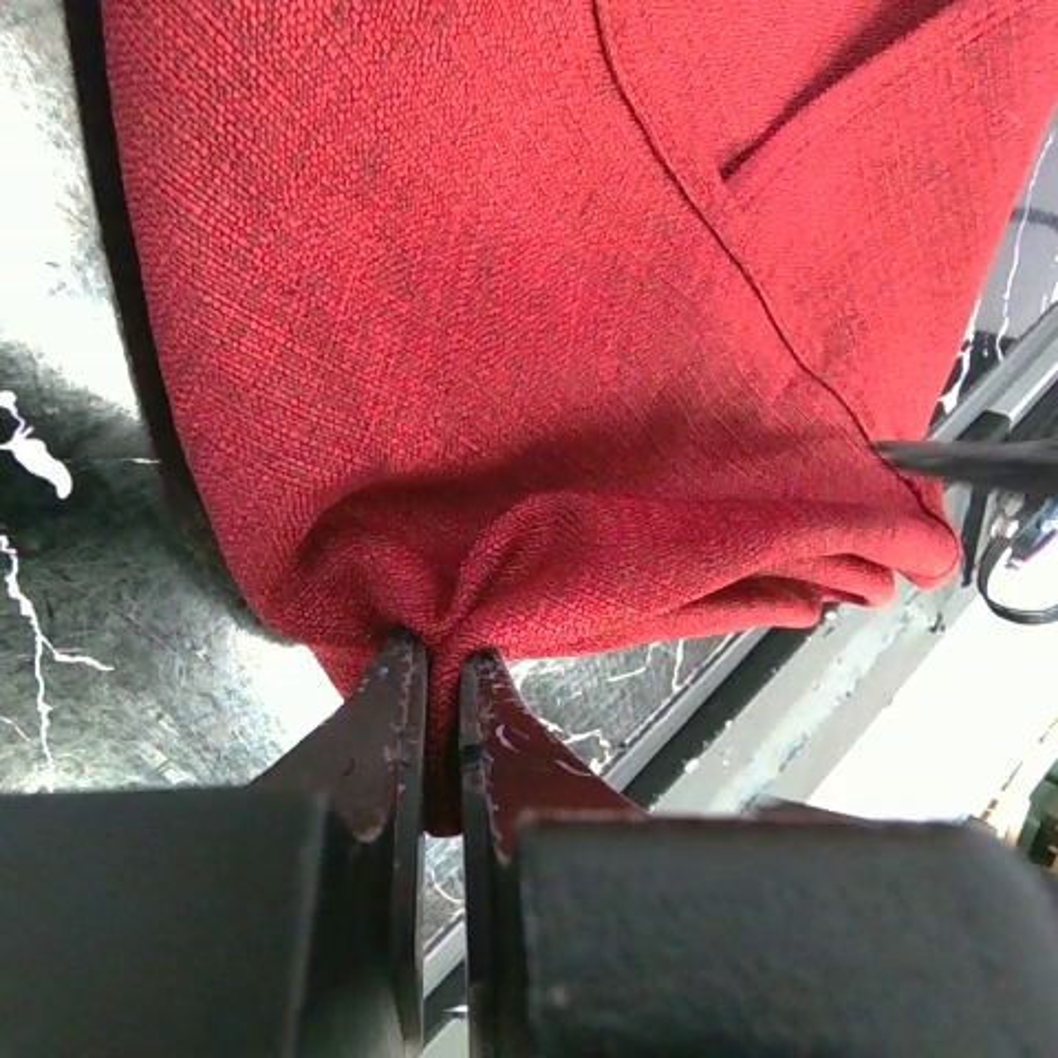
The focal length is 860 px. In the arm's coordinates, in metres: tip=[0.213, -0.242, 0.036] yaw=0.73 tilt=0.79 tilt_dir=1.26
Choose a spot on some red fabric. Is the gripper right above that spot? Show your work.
Red fabric: at (549, 298)
Spot straight below the gripper: (373, 593)
Gap right in the picture ≈ 0.039 m
Gap up in the picture ≈ 0.051 m
Picture right, in the arm's axes = (cos(yaw), sin(yaw)) = (cos(0.73), sin(0.73)) = (0.745, 0.667)
Picture up, in the arm's axes = (-sin(yaw), cos(yaw)) = (-0.667, 0.745)
Move = gap right × picture right + gap up × picture up = 0.039 × (0.745, 0.667) + 0.051 × (-0.667, 0.745) = (-0.005, 0.064) m
New position = tip + move = (0.213, -0.242) + (-0.005, 0.064) = (0.208, -0.178) m
Distance to move = √((-0.005)² + 0.064²) = 0.064 m
Lined up (within 0.02 m)? 0.064 ≥ 0.02, so no
